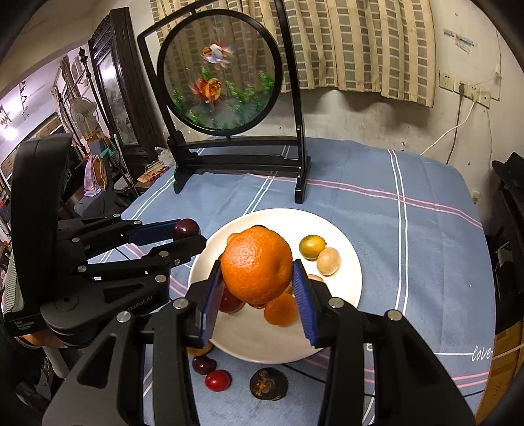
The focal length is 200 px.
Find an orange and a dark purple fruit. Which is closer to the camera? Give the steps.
Orange: pixel (257, 259), depth ≈ 9.7 cm
Dark purple fruit: pixel (202, 364), depth ≈ 20.3 cm
Depths: 9.7 < 20.3
Answer: orange
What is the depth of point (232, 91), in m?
0.356
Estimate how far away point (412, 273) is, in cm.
23.5
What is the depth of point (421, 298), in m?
0.204
